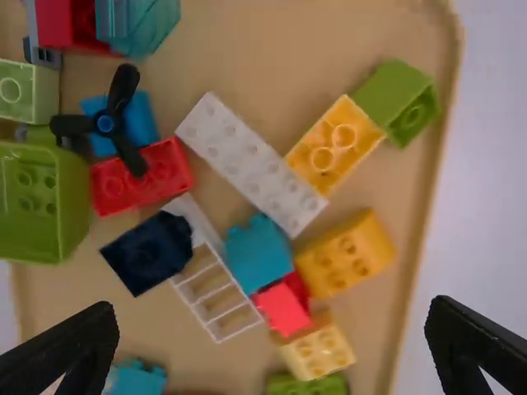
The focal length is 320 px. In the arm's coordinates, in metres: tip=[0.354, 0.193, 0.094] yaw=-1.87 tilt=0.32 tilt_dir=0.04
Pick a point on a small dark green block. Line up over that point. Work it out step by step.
Small dark green block: at (333, 380)
Going straight down, the gripper lands at: (290, 229)
Gap right in the picture ≈ 0.029 m
Gap up in the picture ≈ -0.108 m
Picture right, in the arm's axes = (cos(yaw), sin(yaw)) = (cos(-1.87), sin(-1.87)) = (-0.295, -0.956)
Picture up, in the arm's axes = (-sin(yaw), cos(yaw)) = (0.956, -0.295)
Move = gap right × picture right + gap up × picture up = 0.029 × (-0.295, -0.956) + (-0.108) × (0.956, -0.295) = (-0.112, 0.004) m
Goal = tip + move = (0.354, 0.193) + (-0.112, 0.004) = (0.242, 0.197) m
Distance to move = √((-0.112)² + 0.004²) = 0.112 m
Lined up already (within 0.02 m)? 0.112 ≥ 0.02, so no
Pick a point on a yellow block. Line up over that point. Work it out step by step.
Yellow block: at (344, 135)
Going straight down, the gripper lands at: (290, 229)
Gap right in the picture ≈ 0.029 m
Gap up in the picture ≈ 0.057 m
Picture right, in the arm's axes = (cos(yaw), sin(yaw)) = (cos(-1.87), sin(-1.87)) = (-0.295, -0.956)
Picture up, in the arm's axes = (-sin(yaw), cos(yaw)) = (0.956, -0.295)
Move = gap right × picture right + gap up × picture up = 0.029 × (-0.295, -0.956) + 0.057 × (0.956, -0.295) = (0.046, -0.045) m
Goal = tip + move = (0.354, 0.193) + (0.046, -0.045) = (0.400, 0.148) m
Distance to move = √(0.046² + (-0.045)²) = 0.064 m
Lined up already (within 0.02 m)? 0.064 ≥ 0.02, so no
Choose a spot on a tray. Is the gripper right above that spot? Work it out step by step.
Tray: at (278, 59)
Going straight down, the gripper lands at: (290, 229)
Gap right in the picture ≈ -0.007 m
Gap up in the picture ≈ 0.102 m
Picture right, in the arm's axes = (cos(yaw), sin(yaw)) = (cos(-1.87), sin(-1.87)) = (-0.295, -0.956)
Picture up, in the arm's axes = (-sin(yaw), cos(yaw)) = (0.956, -0.295)
Move = gap right × picture right + gap up × picture up = -0.007 × (-0.295, -0.956) + 0.102 × (0.956, -0.295) = (0.100, -0.023) m
Goal = tip + move = (0.354, 0.193) + (0.100, -0.023) = (0.454, 0.170) m
Distance to move = √(0.100² + (-0.023)²) = 0.103 m
Lined up (within 0.02 m)? 0.103 ≥ 0.02, so no
